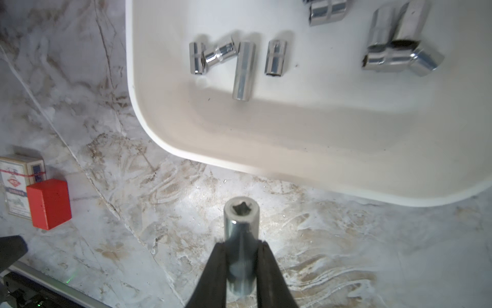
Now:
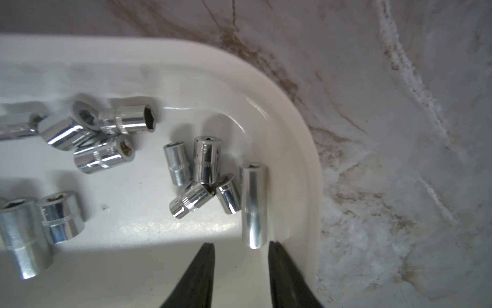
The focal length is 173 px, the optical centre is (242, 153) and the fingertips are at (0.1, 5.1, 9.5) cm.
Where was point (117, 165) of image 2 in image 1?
[330, 22]
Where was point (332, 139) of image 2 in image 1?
out of view
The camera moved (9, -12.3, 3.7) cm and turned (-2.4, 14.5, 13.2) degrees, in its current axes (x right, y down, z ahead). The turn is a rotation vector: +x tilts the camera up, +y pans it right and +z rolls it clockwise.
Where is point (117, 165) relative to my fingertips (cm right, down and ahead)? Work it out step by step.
Match in image 1: (330, 22)
Lens distortion: small, but non-square pixels can throw off triangulation
Depth: about 10.7 cm
Right of the camera = (x - centre x) * depth / focal length = (117 - 242) * 10.7 / 173 = -7.7 cm
Down from the camera = (y - centre y) * depth / focal length = (165 - 153) * 10.7 / 173 = 0.7 cm
From the fingertips = (right, down, depth) - fingertips = (-7.7, 0.7, 10.7) - (0.1, 5.1, 9.5) = (-7.8, -4.4, 1.2) cm
Would closing now pinch that exact spot? no
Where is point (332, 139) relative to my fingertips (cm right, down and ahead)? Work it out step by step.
Match in image 1: out of view, so can't triangulate
Depth: about 12.9 cm
Right of the camera = (x - centre x) * depth / focal length = (332 - 242) * 12.9 / 173 = 6.7 cm
Down from the camera = (y - centre y) * depth / focal length = (139 - 153) * 12.9 / 173 = -1.0 cm
From the fingertips = (right, down, depth) - fingertips = (6.7, -1.0, 12.9) - (0.1, 5.1, 9.5) = (6.6, -6.1, 3.4) cm
Would closing now pinch that exact spot? no
